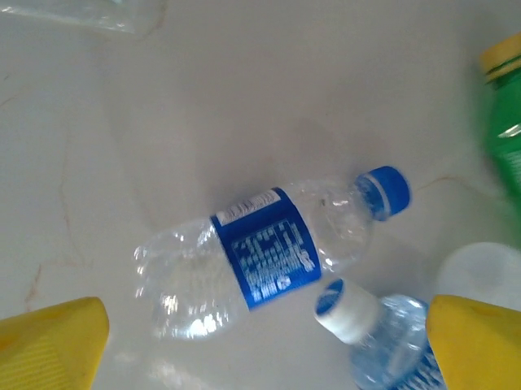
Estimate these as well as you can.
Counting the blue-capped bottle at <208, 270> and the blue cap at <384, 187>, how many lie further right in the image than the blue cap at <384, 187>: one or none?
None
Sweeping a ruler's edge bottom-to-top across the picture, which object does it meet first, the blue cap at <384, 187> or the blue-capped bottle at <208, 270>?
The blue-capped bottle
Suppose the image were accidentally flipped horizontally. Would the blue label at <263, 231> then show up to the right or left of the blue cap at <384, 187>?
Right
